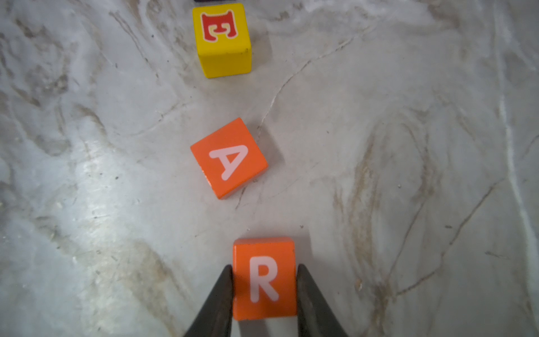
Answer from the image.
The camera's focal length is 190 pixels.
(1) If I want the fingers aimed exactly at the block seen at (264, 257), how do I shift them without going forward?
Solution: To point right at the block seen at (264, 257), I need to shift 1 mm to the left and 14 mm up.
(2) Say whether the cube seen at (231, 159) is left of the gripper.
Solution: Yes
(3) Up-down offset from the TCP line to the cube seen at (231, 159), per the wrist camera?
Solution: For the arm to point straight at the cube seen at (231, 159), its up/down shift in the gripper's own frame is 49 mm up.
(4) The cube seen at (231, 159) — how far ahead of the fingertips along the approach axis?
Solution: Measured along the approach axis, the fingertips are short of the cube seen at (231, 159) by 22 mm.
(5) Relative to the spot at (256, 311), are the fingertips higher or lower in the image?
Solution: The fingertips are higher in the image.
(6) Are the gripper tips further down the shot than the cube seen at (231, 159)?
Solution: Yes.
